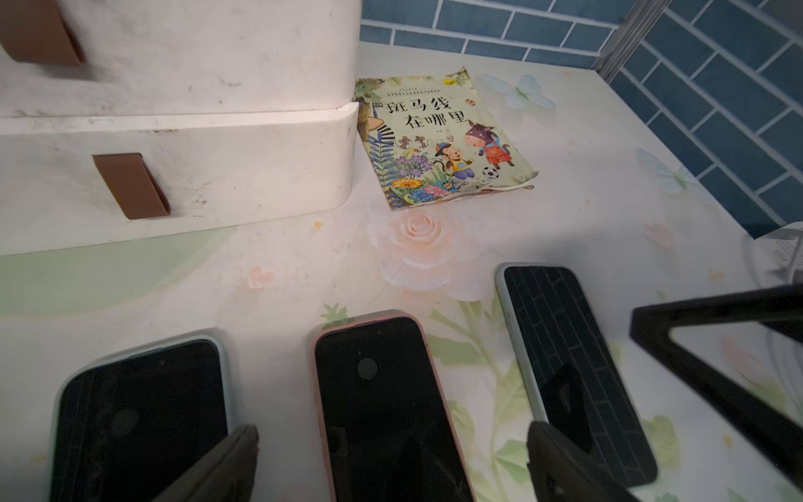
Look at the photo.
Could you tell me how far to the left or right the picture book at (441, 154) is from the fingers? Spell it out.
Right by five centimetres.
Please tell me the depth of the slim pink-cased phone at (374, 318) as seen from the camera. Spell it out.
Twenty centimetres.
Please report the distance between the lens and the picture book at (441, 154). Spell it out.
Thirty centimetres.
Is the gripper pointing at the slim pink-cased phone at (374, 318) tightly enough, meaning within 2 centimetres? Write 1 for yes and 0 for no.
0
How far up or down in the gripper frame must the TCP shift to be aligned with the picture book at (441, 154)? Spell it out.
Up by five centimetres.
